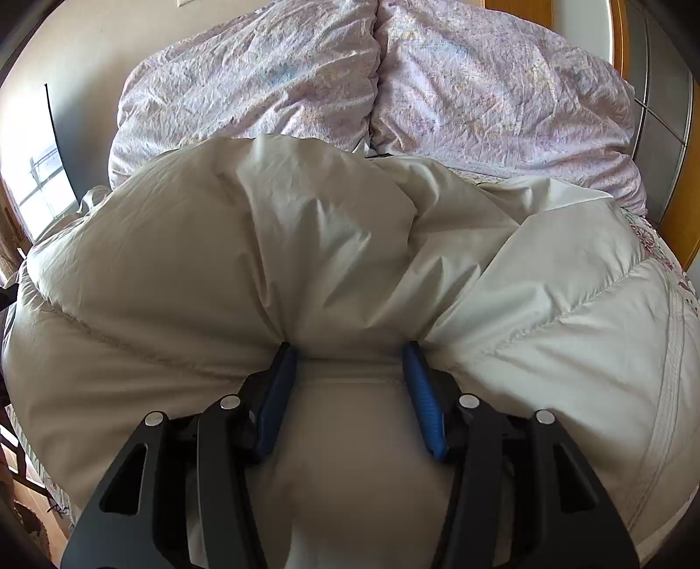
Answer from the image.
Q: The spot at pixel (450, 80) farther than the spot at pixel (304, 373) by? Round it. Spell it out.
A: eighteen centimetres
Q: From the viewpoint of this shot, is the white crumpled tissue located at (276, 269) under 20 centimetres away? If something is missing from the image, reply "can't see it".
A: can't see it
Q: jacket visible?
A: yes
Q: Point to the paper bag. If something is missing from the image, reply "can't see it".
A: can't see it
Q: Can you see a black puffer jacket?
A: no
